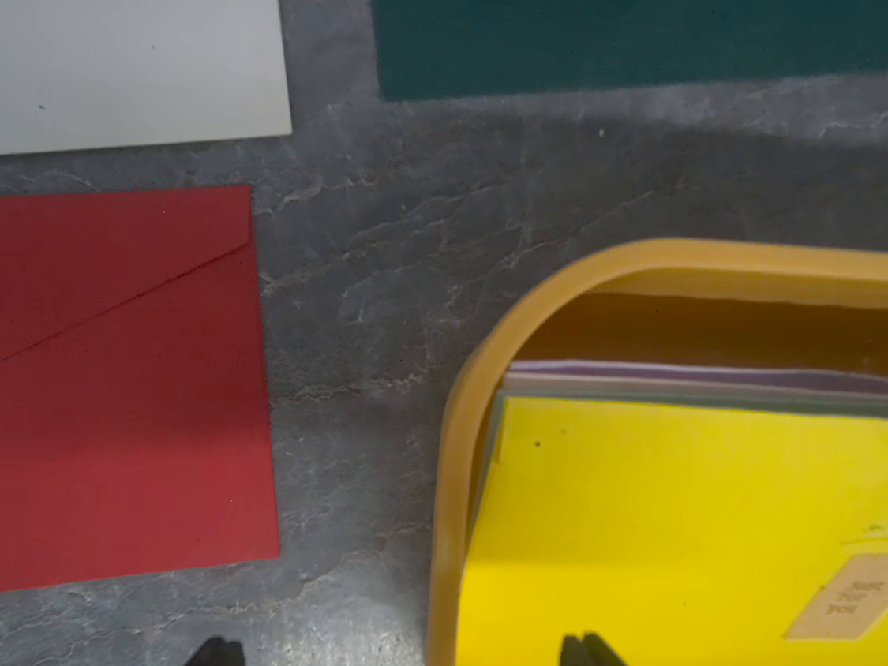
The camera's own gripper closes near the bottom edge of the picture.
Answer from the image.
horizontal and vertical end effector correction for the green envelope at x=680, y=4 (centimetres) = right 9.2, then up 10.6
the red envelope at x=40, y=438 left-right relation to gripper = left
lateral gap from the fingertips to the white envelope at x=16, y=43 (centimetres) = left 11.1
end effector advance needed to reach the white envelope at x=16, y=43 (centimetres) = 11.4
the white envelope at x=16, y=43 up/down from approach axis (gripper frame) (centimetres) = up 9.5
